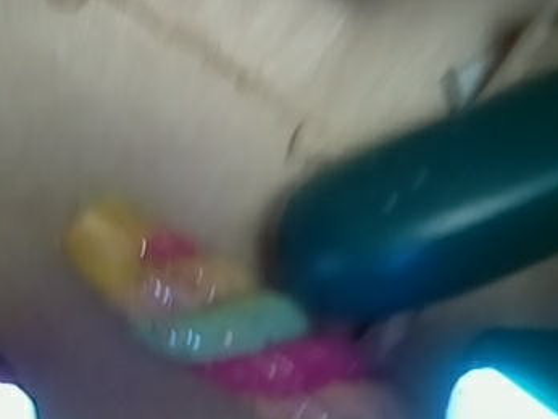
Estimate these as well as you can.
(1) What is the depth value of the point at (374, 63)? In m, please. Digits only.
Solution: 0.09
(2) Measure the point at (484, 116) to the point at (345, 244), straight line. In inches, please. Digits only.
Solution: 1
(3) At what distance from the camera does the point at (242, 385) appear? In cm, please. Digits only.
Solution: 8
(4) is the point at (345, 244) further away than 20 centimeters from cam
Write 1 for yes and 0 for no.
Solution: 0
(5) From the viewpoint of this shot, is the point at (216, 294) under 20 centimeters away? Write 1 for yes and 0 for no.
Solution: 1
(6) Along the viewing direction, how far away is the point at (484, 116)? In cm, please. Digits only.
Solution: 8
